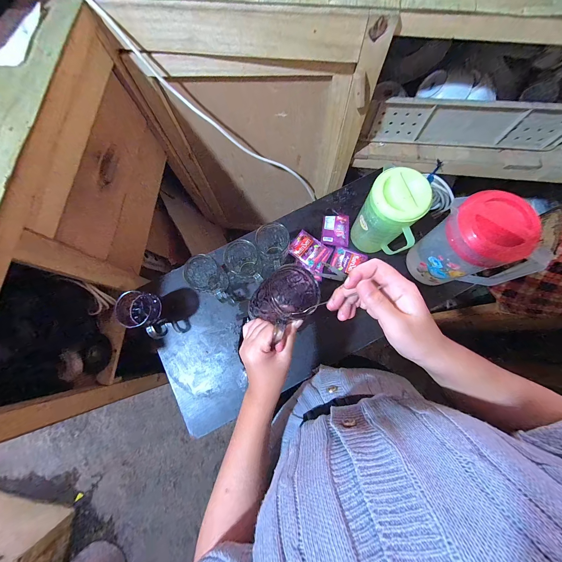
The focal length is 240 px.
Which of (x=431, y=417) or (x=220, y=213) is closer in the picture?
(x=431, y=417)

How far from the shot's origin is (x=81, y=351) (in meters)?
0.605

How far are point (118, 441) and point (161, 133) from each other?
1.358 m

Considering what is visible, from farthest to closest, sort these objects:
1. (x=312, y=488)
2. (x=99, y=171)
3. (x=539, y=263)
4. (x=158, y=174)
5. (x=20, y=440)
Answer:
1. (x=20, y=440)
2. (x=158, y=174)
3. (x=99, y=171)
4. (x=539, y=263)
5. (x=312, y=488)

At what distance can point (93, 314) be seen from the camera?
1.976ft

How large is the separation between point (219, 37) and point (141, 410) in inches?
56.70

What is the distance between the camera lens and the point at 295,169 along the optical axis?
841 mm

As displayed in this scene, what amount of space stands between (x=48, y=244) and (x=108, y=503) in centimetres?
133.1

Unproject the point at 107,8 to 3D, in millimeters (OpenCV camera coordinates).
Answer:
(-326, -512, 451)

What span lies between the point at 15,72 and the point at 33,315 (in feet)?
1.505

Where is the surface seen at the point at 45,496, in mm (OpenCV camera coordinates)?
(-1057, 967, 1077)

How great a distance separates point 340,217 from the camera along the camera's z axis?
2.088 feet

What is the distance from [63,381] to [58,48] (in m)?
0.677

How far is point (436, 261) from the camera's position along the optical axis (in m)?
0.488

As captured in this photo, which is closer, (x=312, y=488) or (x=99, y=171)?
(x=312, y=488)

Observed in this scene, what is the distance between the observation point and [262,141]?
2.504 feet

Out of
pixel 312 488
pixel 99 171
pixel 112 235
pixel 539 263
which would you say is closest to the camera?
pixel 312 488

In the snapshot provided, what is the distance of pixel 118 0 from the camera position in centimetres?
44.2

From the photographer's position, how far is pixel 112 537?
1064mm

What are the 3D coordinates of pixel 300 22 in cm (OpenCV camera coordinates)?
(3.6, -47.3, 44.0)

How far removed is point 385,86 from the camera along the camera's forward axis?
67.7cm

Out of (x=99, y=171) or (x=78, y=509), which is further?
(x=78, y=509)

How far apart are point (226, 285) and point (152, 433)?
103.8 centimetres
